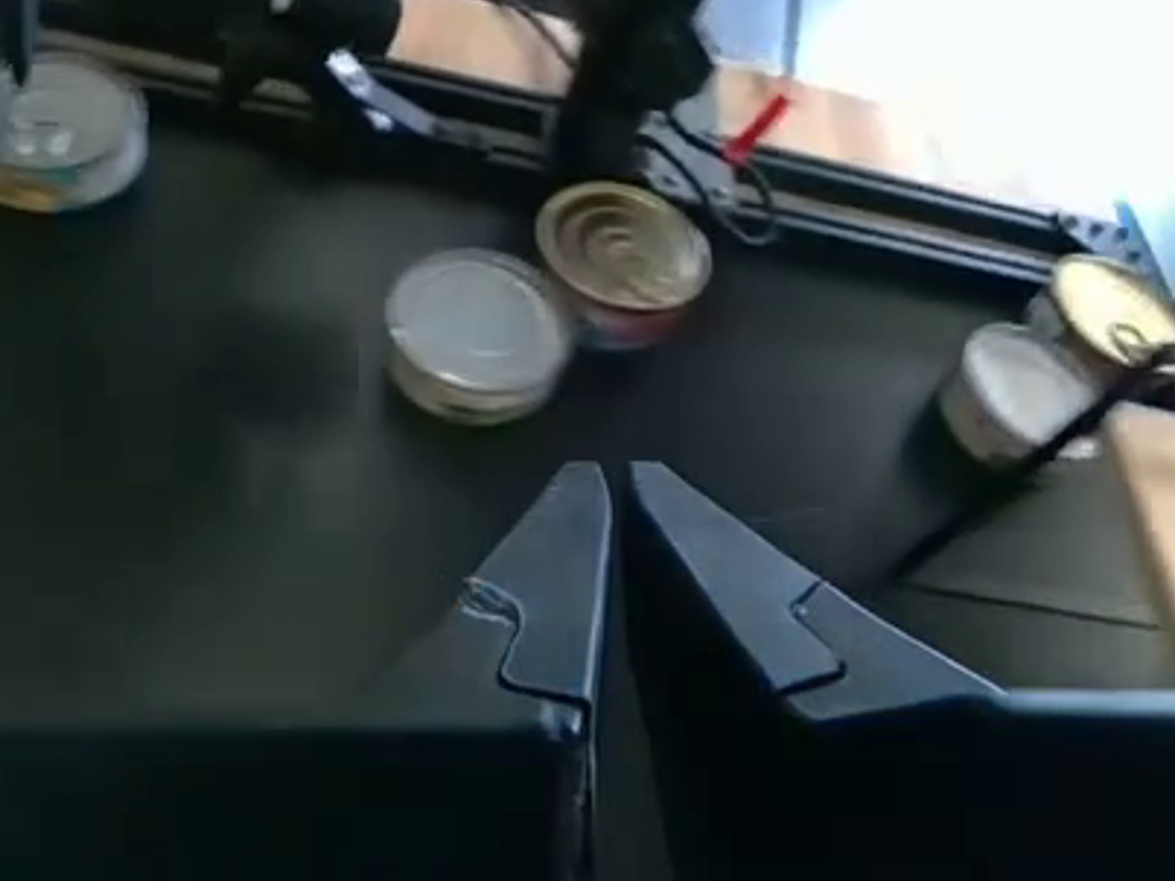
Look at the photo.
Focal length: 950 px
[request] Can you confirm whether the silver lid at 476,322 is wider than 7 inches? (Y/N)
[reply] N
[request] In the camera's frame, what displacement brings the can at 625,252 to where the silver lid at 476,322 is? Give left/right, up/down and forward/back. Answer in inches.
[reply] Left: 2.9 inches; down: 1.5 inches; back: 1.7 inches
